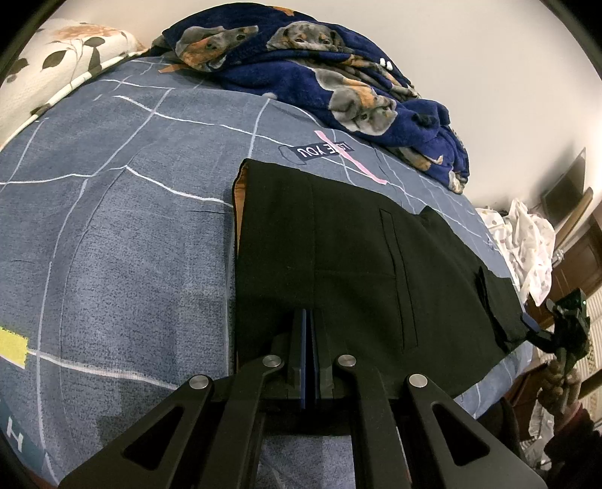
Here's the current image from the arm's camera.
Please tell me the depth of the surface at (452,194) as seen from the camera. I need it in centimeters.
~52.8 centimeters
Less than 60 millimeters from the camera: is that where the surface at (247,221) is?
No
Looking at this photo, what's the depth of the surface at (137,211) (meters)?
~0.106 meters
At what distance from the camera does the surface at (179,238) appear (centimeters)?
~11.9 centimeters
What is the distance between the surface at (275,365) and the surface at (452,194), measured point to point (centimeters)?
~65.6 centimeters
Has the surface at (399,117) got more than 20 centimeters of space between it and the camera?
Yes
